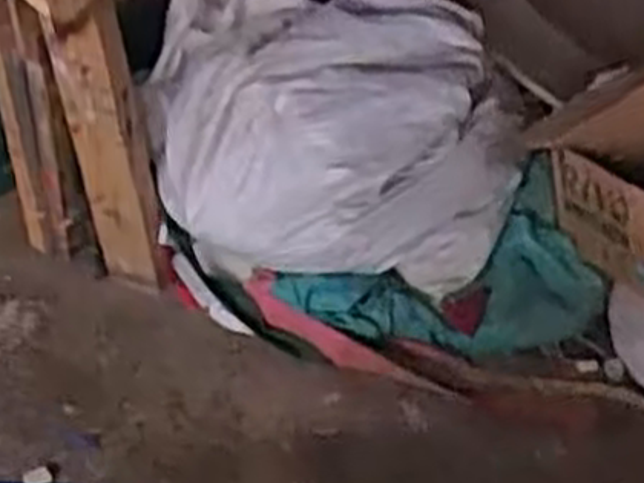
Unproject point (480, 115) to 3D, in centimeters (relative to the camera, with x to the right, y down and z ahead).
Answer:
(23.9, -18.5, 184.0)

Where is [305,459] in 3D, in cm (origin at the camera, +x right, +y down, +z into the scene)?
(-2.2, 30.8, 168.7)

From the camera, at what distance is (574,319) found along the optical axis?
1.72 meters

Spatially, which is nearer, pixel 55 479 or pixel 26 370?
pixel 55 479

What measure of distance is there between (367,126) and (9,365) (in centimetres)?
65.1

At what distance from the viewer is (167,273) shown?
1.94m

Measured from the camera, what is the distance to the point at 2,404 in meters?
1.80

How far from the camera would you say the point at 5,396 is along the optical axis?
1812mm

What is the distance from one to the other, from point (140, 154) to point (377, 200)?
36.9 cm

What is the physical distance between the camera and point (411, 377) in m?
1.78

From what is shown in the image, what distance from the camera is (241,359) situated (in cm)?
180.4

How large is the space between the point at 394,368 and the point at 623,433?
34.6 cm

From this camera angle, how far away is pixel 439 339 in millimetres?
1766

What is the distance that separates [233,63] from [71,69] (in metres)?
0.23

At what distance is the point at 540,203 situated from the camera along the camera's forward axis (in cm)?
175.1

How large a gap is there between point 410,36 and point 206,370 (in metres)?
0.59

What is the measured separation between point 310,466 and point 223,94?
0.55m

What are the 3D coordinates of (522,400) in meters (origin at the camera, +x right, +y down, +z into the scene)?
(0.294, 0.235, 1.755)

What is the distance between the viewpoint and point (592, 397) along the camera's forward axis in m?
1.73
